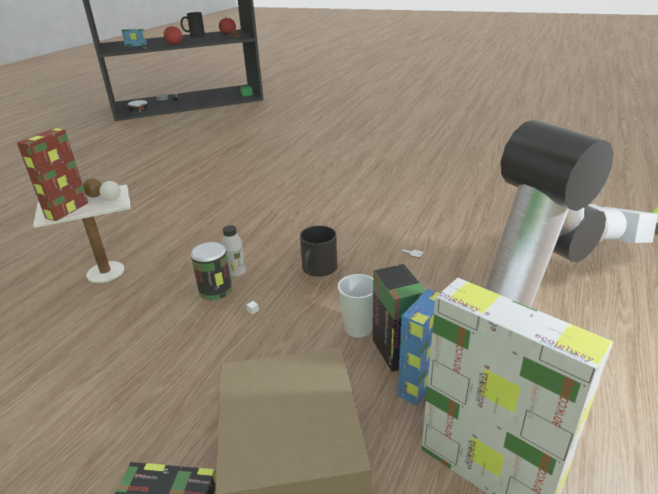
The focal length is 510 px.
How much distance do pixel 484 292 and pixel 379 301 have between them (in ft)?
0.982

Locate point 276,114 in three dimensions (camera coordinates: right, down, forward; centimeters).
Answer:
(-22.8, -57.7, 222.9)

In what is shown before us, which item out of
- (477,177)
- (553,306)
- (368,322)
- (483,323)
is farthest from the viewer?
(477,177)

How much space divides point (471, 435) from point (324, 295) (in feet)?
1.632

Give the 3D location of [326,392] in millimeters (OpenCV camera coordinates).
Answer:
(-3, 217, 764)

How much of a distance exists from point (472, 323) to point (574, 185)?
8.32 inches

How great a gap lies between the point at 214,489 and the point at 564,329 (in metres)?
0.526

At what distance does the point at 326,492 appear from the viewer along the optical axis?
66.4 cm

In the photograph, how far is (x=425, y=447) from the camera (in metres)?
0.772

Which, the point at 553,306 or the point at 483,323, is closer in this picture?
the point at 483,323

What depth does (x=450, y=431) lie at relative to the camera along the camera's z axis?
71.6 cm

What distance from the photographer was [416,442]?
0.794m

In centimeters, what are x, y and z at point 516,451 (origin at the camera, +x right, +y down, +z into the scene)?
(23.7, 25.8, 64.3)

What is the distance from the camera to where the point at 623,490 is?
716 mm

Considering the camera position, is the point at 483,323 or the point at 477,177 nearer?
the point at 483,323

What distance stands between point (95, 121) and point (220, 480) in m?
2.014

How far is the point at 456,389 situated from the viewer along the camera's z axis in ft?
2.198

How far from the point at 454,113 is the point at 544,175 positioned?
5.307 feet

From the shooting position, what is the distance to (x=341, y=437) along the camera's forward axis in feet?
2.281

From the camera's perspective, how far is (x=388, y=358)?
3.024ft

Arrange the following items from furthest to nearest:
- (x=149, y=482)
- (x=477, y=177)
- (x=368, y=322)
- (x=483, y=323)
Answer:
(x=477, y=177) > (x=368, y=322) > (x=149, y=482) > (x=483, y=323)

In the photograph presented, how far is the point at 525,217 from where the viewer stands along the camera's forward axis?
67.4 centimetres

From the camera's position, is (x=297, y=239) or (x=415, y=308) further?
(x=297, y=239)
